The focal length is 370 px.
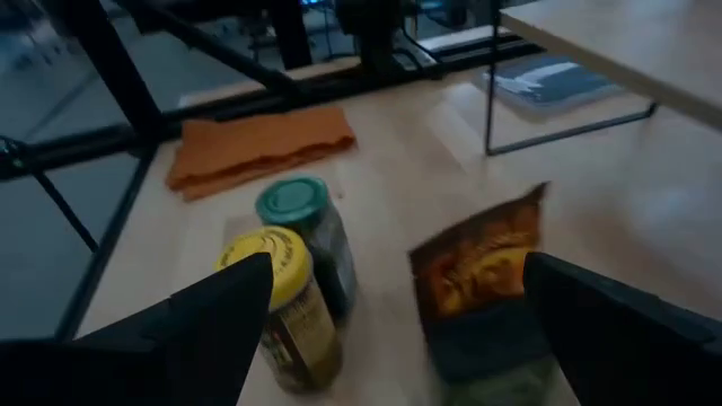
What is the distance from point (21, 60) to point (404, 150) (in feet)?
16.750

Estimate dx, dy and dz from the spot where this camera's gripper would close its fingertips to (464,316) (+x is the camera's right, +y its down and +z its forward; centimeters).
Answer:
(3.7, 3.5, 6.6)

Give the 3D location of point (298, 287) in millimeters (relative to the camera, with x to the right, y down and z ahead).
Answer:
(-32, 40, 176)

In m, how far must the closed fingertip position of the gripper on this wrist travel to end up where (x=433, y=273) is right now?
0.065

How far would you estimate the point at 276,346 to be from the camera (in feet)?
0.639

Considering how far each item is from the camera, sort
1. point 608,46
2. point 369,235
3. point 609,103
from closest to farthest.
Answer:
point 608,46 < point 369,235 < point 609,103

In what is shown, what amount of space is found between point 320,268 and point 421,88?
418 mm

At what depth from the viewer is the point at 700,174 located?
33.3 cm

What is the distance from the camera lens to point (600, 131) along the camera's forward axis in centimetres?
40.9

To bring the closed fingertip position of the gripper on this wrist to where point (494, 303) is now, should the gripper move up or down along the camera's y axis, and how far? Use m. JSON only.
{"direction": "down", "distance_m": 0.030}

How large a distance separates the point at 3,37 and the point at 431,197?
5.093m

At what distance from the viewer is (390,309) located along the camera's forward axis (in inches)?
10.79

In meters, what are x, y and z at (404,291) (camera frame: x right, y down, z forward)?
(0.031, 0.067, 0.285)

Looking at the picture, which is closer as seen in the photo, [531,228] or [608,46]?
[531,228]

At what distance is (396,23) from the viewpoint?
1.743 ft

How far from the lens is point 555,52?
25.1 cm

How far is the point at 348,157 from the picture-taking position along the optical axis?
44.5 cm

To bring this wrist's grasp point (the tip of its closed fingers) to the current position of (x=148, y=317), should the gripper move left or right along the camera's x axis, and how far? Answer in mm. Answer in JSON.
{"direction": "left", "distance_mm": 49}

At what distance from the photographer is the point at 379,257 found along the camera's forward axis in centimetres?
31.5

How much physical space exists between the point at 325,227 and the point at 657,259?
9.89 inches

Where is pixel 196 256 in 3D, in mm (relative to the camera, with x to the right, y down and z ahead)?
(-162, 50, 351)

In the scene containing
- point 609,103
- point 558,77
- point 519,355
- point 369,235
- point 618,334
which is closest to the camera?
point 618,334

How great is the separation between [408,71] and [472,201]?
30.4cm

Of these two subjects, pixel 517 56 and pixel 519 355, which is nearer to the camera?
pixel 519 355

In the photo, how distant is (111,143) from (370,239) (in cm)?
45.6

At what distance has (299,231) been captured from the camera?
206mm

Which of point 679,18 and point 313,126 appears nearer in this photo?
point 679,18
